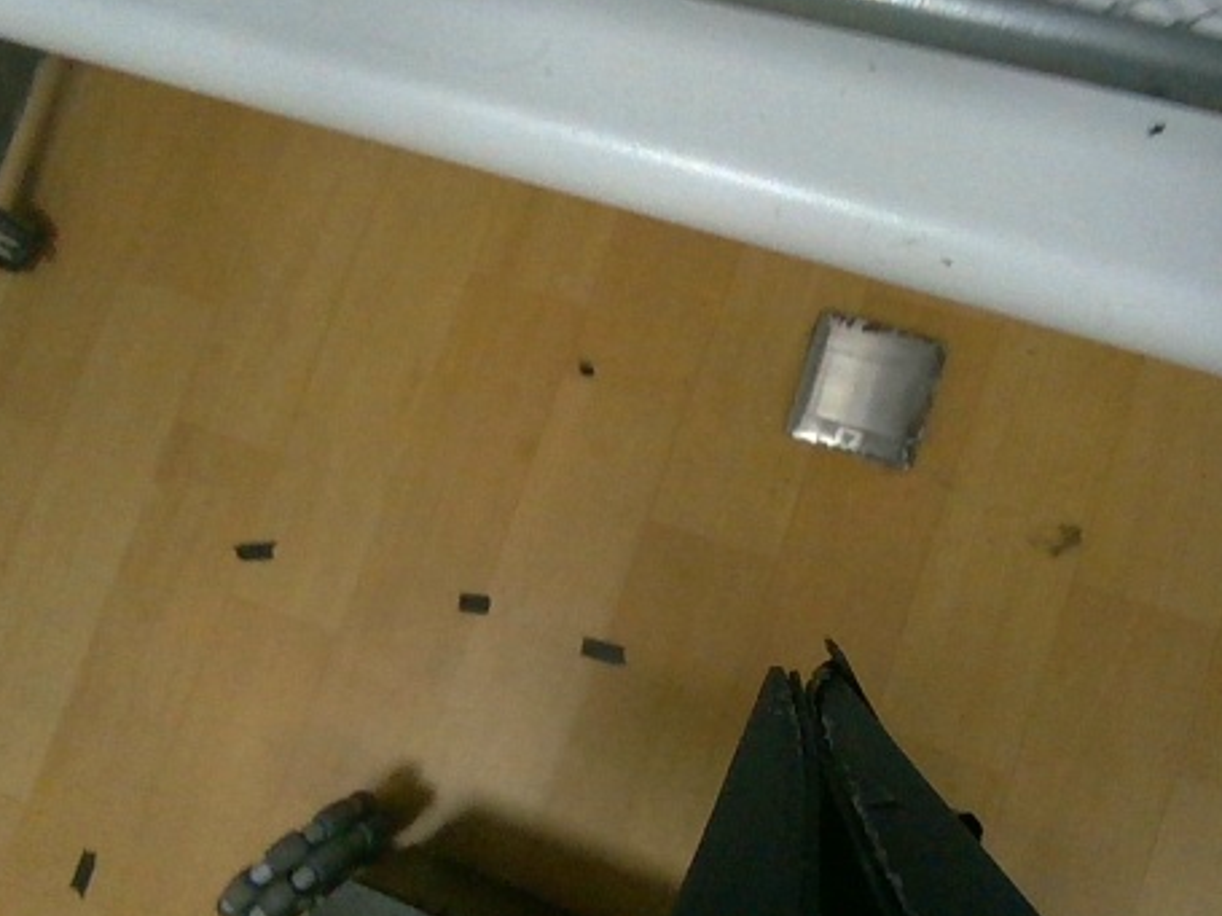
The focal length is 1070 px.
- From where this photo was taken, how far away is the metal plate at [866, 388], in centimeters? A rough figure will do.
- Close to 93 cm.
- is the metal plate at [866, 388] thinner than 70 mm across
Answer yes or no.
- no
